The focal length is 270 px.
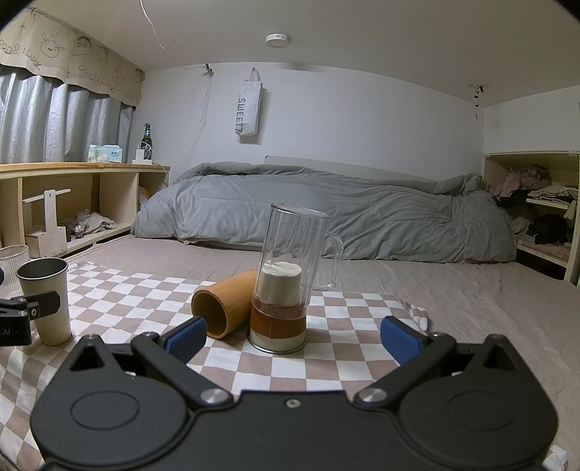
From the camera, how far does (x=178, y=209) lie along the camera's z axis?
1.058 m

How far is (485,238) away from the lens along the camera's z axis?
1095 mm

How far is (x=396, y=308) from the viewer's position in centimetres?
47.5

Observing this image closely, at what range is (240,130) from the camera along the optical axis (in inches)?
50.71

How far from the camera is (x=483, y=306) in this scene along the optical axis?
2.161 feet

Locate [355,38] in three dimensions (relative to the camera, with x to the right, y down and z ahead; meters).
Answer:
(0.272, -0.989, 0.943)

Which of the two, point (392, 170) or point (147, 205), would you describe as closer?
point (147, 205)

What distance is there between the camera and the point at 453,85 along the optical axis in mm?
1158

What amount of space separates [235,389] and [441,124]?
1.722 metres

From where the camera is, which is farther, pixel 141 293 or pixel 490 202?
pixel 490 202

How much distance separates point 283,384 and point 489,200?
1.574 meters

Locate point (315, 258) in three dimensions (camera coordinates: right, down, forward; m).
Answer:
(0.022, 0.007, 0.322)

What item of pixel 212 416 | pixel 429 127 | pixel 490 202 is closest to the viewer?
pixel 212 416

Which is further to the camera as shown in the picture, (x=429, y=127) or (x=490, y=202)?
(x=429, y=127)

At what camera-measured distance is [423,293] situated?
765mm

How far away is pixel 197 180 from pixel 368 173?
890mm

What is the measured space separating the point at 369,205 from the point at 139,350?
4.085ft

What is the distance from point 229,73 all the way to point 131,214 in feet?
3.125

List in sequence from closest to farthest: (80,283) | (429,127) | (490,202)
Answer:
1. (80,283)
2. (490,202)
3. (429,127)

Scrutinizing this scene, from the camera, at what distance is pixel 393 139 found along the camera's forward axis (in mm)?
1383

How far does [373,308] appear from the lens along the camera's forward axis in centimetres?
47.2

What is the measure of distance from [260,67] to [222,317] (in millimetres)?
1460

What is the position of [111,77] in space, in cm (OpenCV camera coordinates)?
(-99.0, -93.4, 95.5)
